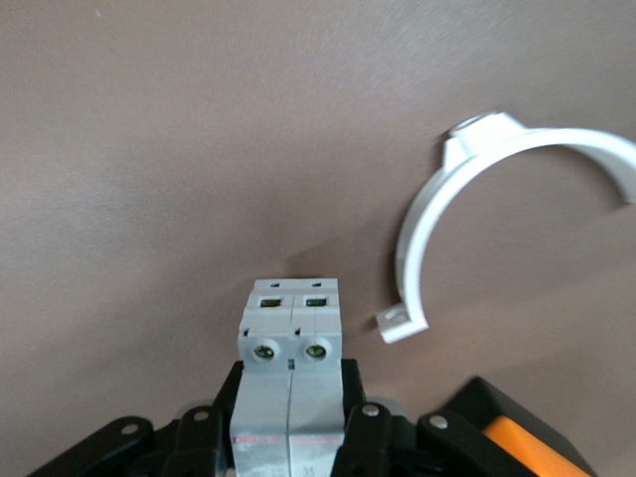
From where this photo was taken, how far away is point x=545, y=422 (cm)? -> 21 centimeters
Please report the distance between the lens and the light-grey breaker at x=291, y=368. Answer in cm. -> 13 centimeters
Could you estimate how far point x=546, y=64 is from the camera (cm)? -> 16 centimeters
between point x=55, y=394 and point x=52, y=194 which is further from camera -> point x=55, y=394
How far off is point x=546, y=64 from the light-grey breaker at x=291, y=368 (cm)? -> 16 centimeters
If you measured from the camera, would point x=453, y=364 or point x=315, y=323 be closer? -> point x=315, y=323
